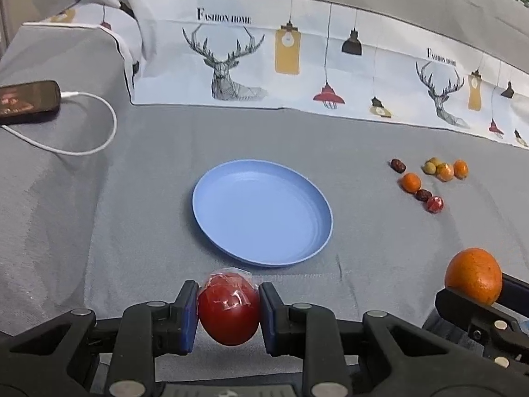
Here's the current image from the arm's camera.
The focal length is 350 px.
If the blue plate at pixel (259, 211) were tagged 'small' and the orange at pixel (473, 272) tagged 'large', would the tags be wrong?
yes
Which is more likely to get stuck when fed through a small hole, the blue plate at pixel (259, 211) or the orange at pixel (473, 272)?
the blue plate
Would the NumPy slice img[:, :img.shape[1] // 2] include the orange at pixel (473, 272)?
no
